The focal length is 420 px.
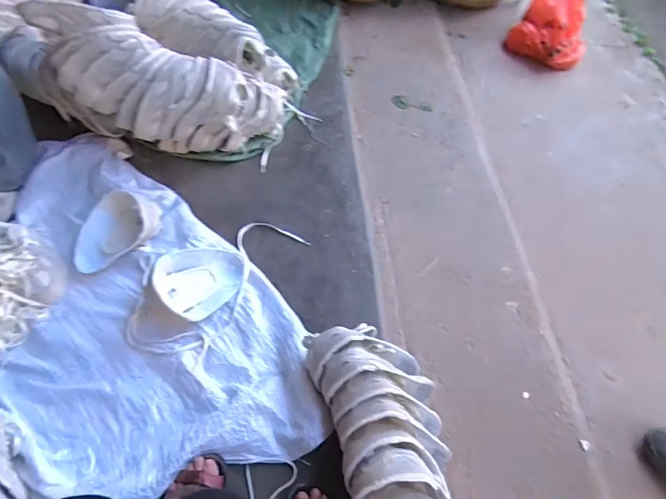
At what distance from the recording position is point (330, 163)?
1206mm

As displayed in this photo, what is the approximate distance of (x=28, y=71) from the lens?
3.985 feet

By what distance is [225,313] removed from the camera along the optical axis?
939mm

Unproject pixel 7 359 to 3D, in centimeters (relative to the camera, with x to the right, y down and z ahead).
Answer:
(-71.4, 24.2, 88.4)

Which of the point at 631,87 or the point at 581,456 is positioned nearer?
the point at 581,456

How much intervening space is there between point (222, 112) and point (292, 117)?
28.9cm

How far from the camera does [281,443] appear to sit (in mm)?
785

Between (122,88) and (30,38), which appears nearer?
(122,88)

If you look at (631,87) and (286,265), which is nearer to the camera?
(286,265)

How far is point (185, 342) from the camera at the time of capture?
908 millimetres

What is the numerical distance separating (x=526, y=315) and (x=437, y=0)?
126.0 cm

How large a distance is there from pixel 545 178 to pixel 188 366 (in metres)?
1.16

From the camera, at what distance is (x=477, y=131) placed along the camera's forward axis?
4.404ft

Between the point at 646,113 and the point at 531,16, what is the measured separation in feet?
1.63

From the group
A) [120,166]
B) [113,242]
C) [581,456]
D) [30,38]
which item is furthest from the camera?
[30,38]

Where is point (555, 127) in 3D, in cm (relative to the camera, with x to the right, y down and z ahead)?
(68.4, -37.0, 133.8)

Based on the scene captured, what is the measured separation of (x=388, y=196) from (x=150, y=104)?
2.096ft

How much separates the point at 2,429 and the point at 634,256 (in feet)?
4.86

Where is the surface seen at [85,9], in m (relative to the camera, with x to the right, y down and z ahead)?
(-0.578, -0.554, 1.012)

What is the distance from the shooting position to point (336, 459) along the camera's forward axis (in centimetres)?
76.2

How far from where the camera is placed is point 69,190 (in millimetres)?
1165

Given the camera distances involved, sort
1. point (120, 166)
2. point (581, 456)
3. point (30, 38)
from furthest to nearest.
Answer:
point (30, 38)
point (120, 166)
point (581, 456)

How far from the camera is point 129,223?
3.426 feet
